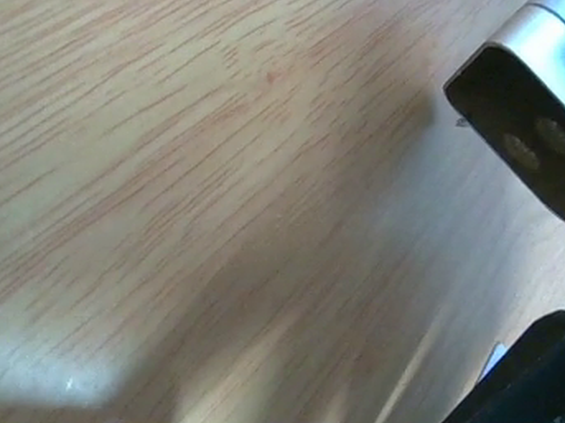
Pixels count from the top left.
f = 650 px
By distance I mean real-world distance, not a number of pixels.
As the crow flies, the spot at pixel (264,170) to the spot at pixel (466,137) is 68 mm.
The estimated depth of the spot at pixel (468,204) from the camera is 158 mm.
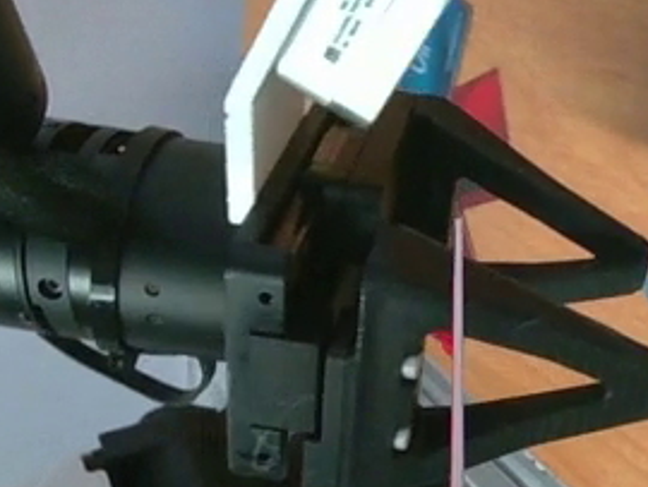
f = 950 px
As the crow flies, the spot at pixel (490,375) to the spot at pixel (392,308) is 243 mm.
The estimated depth of the spot at pixel (394,133) from the camera is 248 mm.
